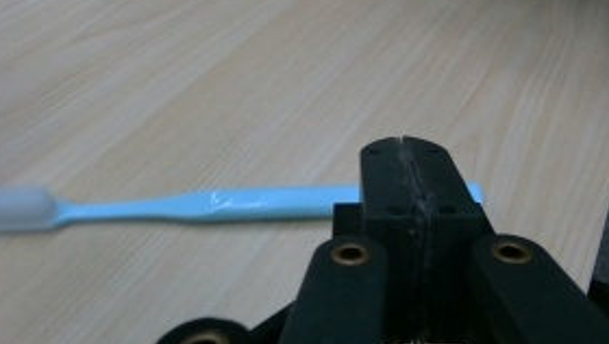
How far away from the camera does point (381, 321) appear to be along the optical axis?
0.189 feet

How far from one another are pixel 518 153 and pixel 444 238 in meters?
0.146

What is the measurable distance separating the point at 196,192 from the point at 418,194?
0.400 ft

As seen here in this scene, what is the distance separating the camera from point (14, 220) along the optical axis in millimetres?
184

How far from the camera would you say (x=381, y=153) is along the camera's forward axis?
0.098 m

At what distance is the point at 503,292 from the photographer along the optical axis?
0.195 feet

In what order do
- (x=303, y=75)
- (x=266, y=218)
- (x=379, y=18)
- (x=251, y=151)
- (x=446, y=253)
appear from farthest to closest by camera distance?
(x=379, y=18)
(x=303, y=75)
(x=251, y=151)
(x=266, y=218)
(x=446, y=253)

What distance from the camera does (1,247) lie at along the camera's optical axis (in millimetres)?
178

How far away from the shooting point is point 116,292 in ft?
0.545

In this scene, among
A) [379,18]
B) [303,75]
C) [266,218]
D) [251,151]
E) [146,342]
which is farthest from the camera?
[379,18]

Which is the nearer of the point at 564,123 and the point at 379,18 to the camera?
the point at 564,123

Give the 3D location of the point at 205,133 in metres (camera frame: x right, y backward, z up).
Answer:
(-0.042, -0.208, 0.017)

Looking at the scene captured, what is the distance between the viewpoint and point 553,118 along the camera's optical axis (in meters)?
0.212

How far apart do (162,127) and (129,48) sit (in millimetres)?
58

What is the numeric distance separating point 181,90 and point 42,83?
0.062 meters

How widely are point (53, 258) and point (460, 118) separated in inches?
6.71

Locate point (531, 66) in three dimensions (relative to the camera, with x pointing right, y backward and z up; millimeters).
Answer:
(120, -234, 56)

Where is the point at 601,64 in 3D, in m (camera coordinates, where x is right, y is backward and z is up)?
(0.161, -0.235, 0.058)

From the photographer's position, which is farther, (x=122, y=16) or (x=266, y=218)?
(x=122, y=16)

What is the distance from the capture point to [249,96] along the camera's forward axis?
0.221 m

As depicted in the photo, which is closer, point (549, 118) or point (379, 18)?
point (549, 118)

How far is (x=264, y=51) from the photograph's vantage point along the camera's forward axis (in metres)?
0.242
